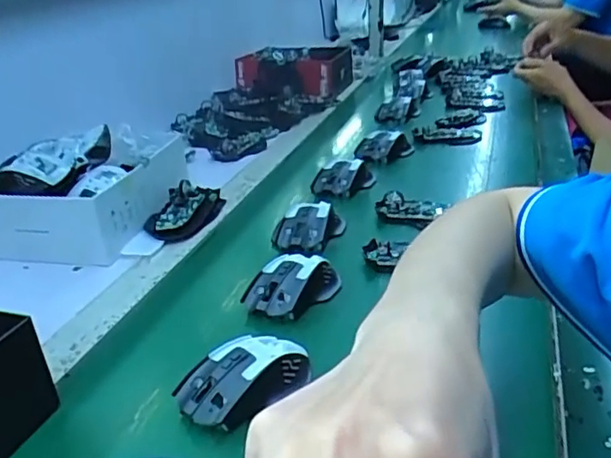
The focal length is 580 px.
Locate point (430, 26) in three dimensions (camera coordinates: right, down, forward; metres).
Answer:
(0.508, -0.825, 2.364)

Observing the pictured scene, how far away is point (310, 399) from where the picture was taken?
0.596ft

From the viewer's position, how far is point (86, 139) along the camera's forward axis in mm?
817

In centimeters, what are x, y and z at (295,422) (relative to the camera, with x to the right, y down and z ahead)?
(-0.3, 5.6, 16.8)

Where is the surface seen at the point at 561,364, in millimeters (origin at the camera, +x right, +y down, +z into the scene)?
(211, 111, 478)

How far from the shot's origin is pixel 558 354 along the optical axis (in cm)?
50.0

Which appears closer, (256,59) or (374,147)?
(374,147)

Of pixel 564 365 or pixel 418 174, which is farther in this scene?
pixel 418 174

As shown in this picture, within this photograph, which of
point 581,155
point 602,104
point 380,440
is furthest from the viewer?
point 602,104

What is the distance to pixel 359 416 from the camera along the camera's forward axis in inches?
6.29

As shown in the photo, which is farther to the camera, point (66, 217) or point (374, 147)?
point (374, 147)

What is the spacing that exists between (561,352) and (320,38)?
1679 mm

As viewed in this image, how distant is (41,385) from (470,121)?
861 mm

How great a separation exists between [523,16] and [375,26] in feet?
2.642

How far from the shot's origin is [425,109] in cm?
117.5

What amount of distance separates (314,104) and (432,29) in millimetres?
1420

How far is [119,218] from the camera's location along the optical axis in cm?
69.5

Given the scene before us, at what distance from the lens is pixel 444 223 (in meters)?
0.361

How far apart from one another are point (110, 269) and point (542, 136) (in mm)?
731

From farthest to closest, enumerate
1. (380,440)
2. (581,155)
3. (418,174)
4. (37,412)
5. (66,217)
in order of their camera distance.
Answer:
(581,155)
(418,174)
(66,217)
(37,412)
(380,440)

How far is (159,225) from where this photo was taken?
75.0 cm

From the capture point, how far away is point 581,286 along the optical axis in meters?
0.313

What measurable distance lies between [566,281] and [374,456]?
0.720ft
